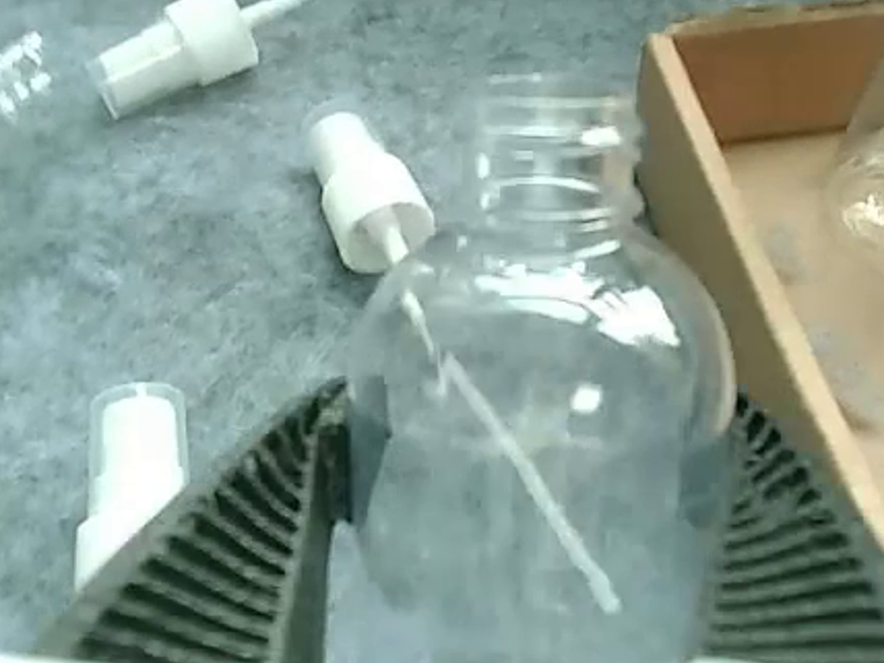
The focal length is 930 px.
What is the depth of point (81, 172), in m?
0.239
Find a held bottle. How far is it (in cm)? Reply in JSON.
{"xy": [529, 323], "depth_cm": 10.7}
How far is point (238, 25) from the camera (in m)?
0.248
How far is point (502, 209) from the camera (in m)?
0.112
